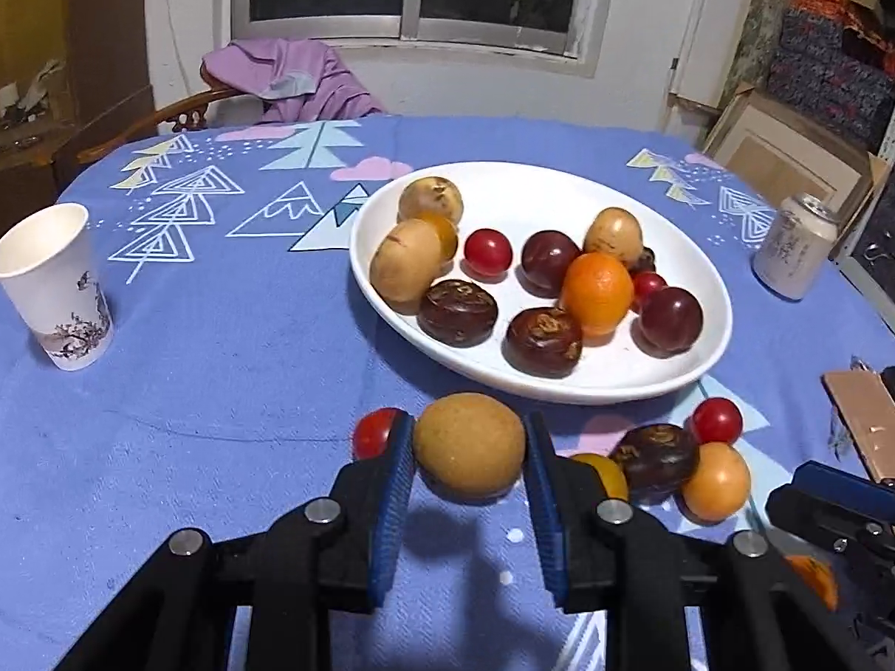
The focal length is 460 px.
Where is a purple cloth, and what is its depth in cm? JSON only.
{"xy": [303, 79], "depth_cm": 87.6}
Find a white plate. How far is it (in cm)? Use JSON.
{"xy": [516, 199], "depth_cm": 37.4}
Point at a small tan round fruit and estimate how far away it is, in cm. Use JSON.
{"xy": [467, 439], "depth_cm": 10.5}
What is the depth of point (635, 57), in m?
1.237
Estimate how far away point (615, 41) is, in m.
1.198
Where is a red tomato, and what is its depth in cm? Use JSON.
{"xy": [717, 419], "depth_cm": 20.7}
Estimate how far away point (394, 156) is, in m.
0.443
